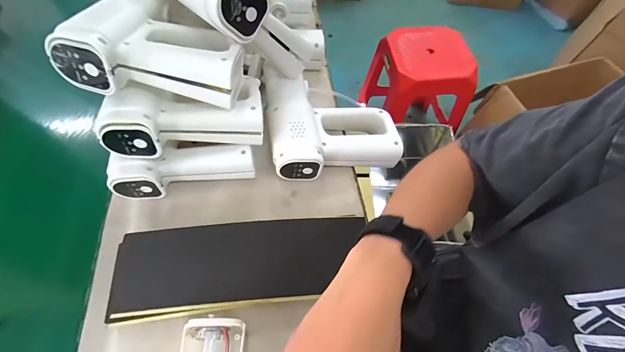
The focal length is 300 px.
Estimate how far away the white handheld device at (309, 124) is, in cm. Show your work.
Endpoints: (269, 134), (399, 134)
Actual size ≈ 19.7 cm
Apparent size = 399 − 269 = 130 px
Distance from the camera = focal length × actual size / apparent size = 300 × 19.7 / 130 = 45.5 cm
